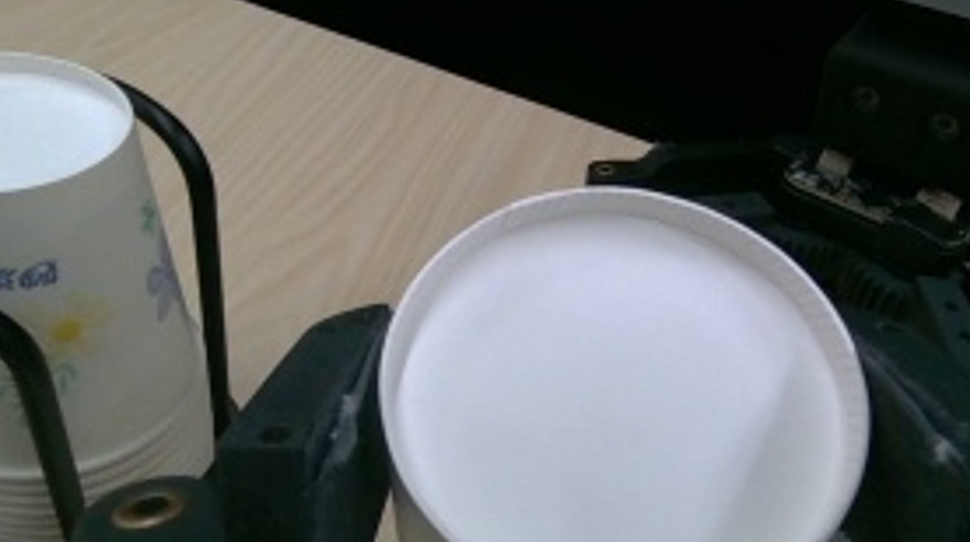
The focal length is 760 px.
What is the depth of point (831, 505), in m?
0.076
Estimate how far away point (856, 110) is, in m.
0.187
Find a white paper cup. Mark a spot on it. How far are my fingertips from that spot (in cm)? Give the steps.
Where the fingertips would meet: pixel (594, 361), depth ≈ 11.4 cm
White paper cup: pixel (625, 403), depth ≈ 8.3 cm
Ahead = object depth - fingertip depth = 8.3 - 11.4 = -3.1 cm
Right of the fingertips ≈ 0.1 cm
Down from the fingertips ≈ 0.3 cm
Total distance = sqrt(ahead^2 + right^2 + down^2) = sqrt((-3.1)^2 + 0.1^2 + 0.3^2) = 3.1 cm
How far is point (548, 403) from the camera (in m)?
0.082
